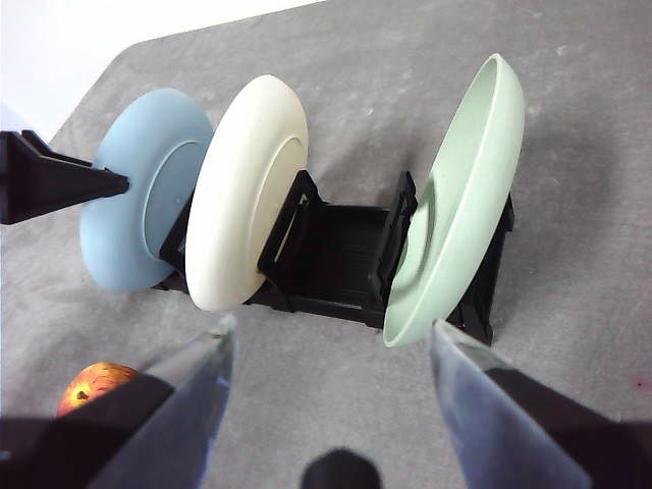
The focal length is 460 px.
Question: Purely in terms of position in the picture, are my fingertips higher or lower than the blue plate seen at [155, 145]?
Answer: lower

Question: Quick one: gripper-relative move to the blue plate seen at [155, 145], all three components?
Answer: 5.7 inches to the left, 0.4 inches up, 10.5 inches forward

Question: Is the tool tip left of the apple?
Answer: no

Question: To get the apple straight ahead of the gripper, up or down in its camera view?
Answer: down

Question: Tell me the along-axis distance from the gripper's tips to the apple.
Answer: 8.2 inches

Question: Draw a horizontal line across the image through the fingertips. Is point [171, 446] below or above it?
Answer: below

